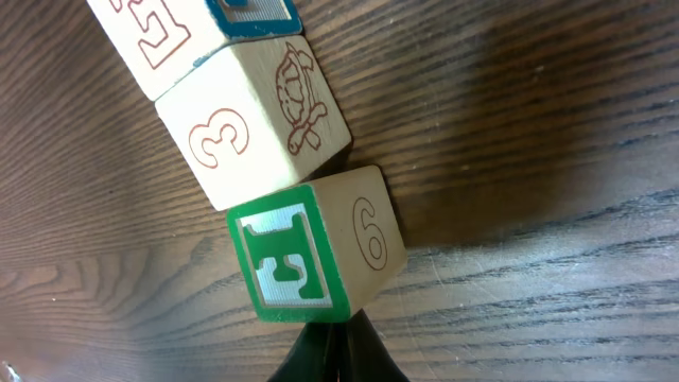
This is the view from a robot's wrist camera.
As seen in the photo, which lies farther from the camera: the surface at (394, 160) or the surface at (431, 364)?
Answer: surface at (431, 364)
As seen in the photo, which lies farther from the camera: the surface at (467, 332) or the surface at (329, 281)?
Answer: surface at (467, 332)
As seen in the photo, which lies farther from the camera: the surface at (590, 345) or the surface at (502, 18)?
Answer: surface at (590, 345)
